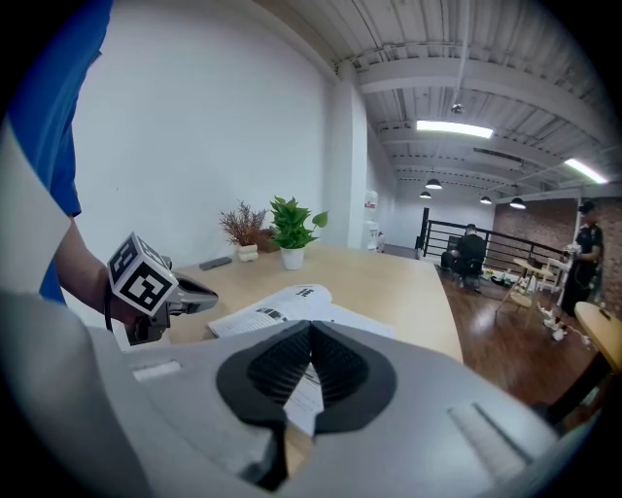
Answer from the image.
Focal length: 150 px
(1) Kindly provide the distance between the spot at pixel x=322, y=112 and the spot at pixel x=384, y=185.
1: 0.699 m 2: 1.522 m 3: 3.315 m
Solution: 3: 3.315 m
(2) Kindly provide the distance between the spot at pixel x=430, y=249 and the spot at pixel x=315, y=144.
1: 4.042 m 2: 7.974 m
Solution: 1: 4.042 m
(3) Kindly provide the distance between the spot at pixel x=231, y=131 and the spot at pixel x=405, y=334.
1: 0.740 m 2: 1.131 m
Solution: 2: 1.131 m
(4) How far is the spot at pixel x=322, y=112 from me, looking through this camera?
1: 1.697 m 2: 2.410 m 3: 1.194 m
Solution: 3: 1.194 m
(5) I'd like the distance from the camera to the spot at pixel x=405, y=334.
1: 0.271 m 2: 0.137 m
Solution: 1: 0.271 m
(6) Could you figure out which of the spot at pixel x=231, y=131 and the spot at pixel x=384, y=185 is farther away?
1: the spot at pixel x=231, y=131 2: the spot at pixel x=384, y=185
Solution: 2: the spot at pixel x=384, y=185
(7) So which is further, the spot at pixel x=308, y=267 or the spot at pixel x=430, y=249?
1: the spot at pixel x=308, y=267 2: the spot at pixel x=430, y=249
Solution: 2: the spot at pixel x=430, y=249
